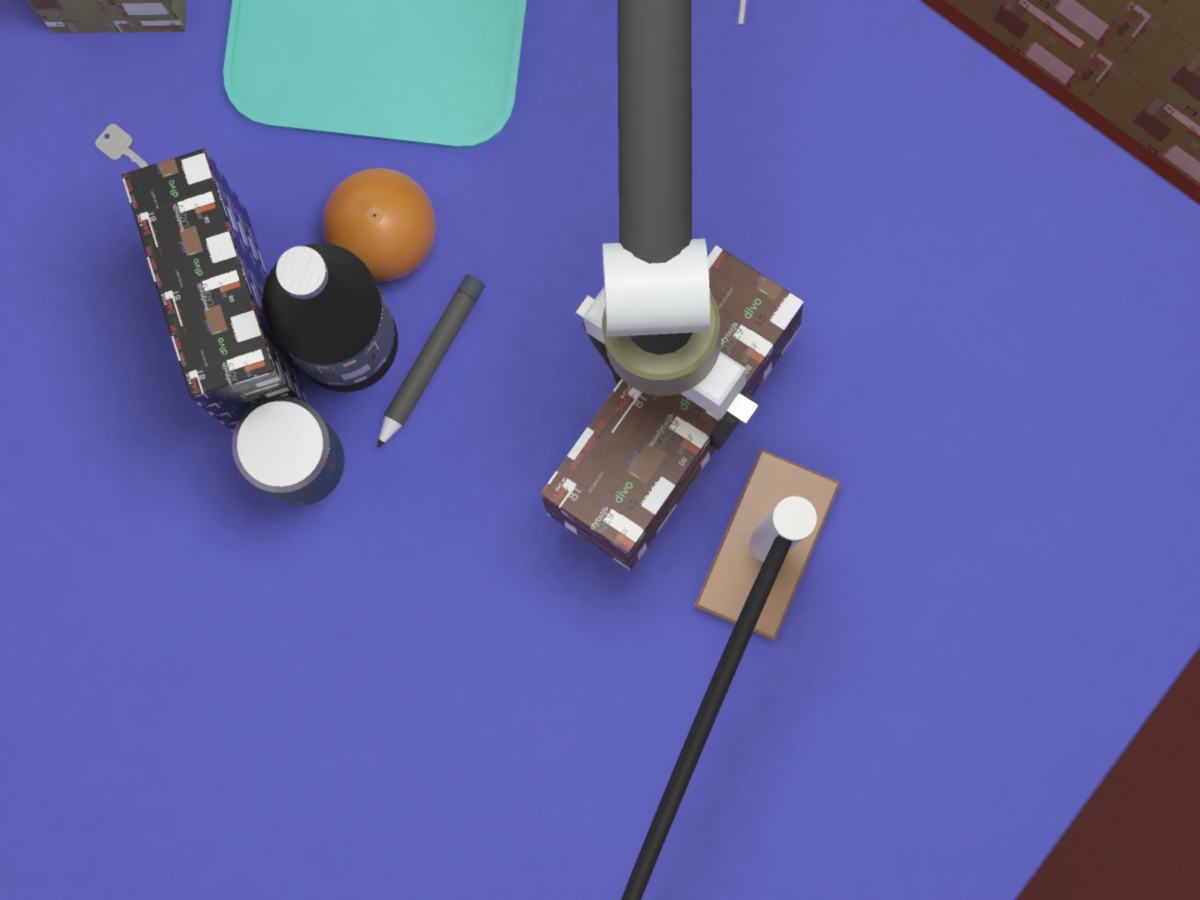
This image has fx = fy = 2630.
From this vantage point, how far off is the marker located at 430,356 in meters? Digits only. 1.89
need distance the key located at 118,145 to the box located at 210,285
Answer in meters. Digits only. 0.27
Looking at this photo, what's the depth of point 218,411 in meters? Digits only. 1.79
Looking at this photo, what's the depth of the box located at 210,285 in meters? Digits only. 1.70
